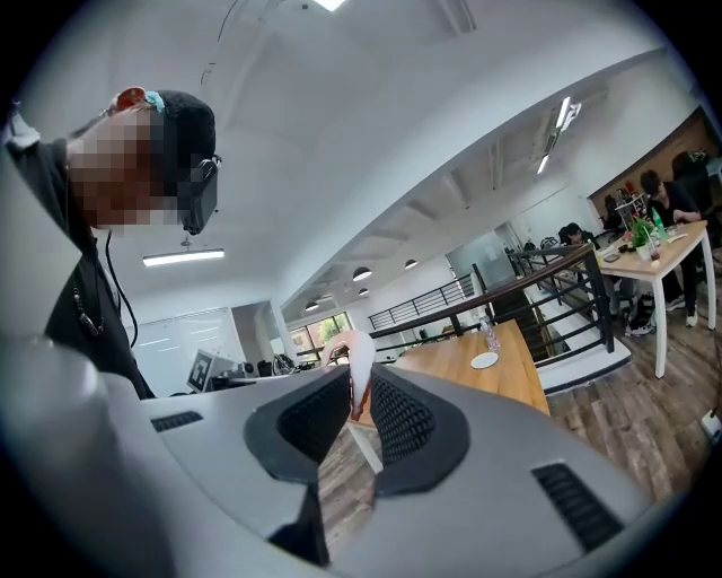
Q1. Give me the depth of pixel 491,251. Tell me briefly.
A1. Along the camera's viewing axis, pixel 491,251 is 574.7 centimeters out.

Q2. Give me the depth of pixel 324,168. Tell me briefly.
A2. Along the camera's viewing axis, pixel 324,168 is 210.8 centimeters out.

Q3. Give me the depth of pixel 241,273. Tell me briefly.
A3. Along the camera's viewing axis, pixel 241,273 is 316.1 centimeters out.

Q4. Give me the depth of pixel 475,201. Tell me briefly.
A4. Along the camera's viewing axis, pixel 475,201 is 515.4 centimeters out.

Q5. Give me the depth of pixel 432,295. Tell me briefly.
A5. Along the camera's viewing axis, pixel 432,295 is 667.4 centimeters out.

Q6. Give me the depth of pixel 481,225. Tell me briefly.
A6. Along the camera's viewing axis, pixel 481,225 is 532.6 centimeters out.

